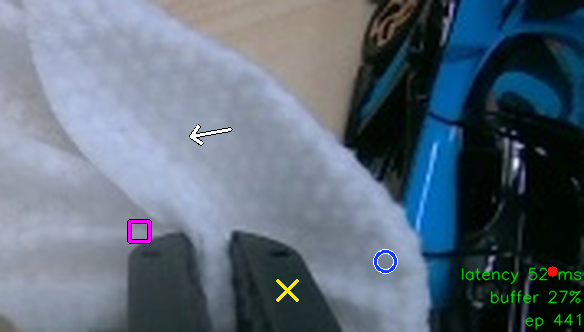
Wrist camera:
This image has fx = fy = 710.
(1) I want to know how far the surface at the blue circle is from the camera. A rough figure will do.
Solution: 97 millimetres.
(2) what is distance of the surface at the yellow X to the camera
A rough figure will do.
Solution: 81 millimetres.
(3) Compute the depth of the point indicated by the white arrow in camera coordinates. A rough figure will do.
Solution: 100 millimetres.
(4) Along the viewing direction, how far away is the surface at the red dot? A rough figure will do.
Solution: 109 millimetres.
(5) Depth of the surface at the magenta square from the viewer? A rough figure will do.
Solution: 94 millimetres.
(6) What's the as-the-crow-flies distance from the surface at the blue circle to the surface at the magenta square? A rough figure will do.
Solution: 33 millimetres.
